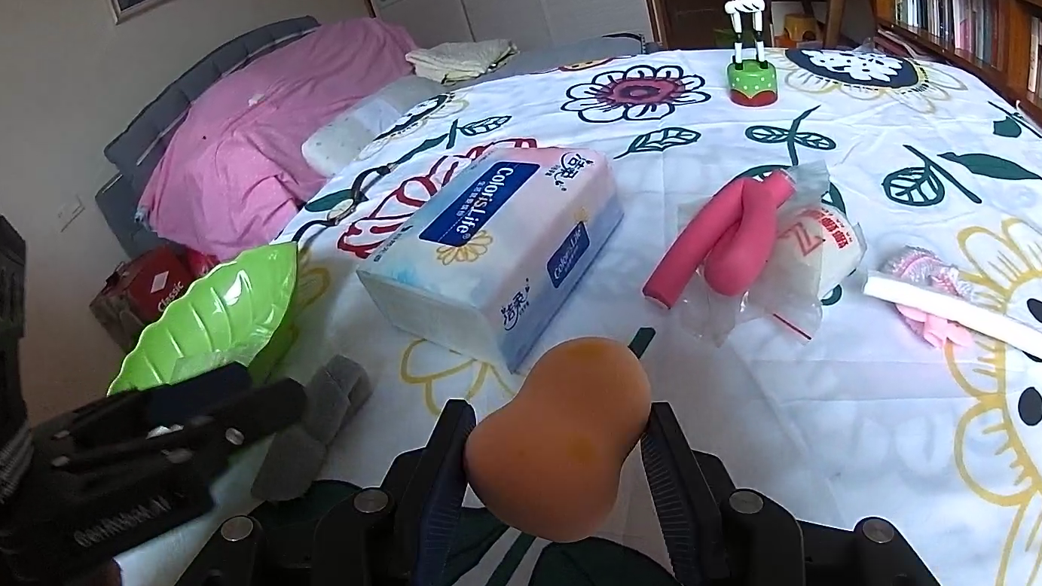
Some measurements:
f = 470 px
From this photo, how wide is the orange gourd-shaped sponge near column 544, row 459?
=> Around 3.2 centimeters
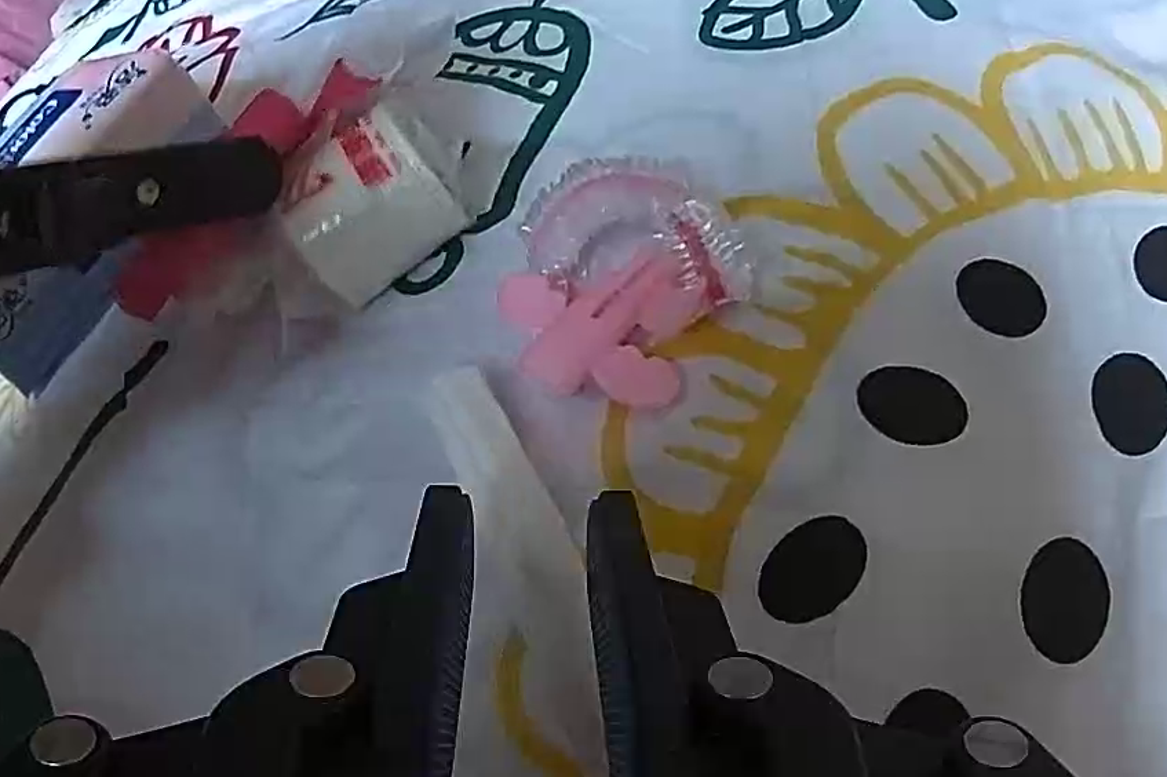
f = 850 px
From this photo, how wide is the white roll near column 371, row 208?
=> Around 4.0 centimeters
